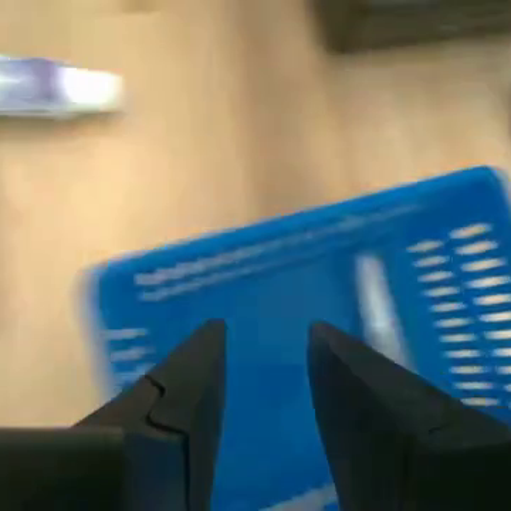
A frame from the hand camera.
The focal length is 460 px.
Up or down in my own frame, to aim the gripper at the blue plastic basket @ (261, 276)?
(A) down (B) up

(A) down

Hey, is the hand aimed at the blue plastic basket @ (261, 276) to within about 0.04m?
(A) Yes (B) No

(A) Yes

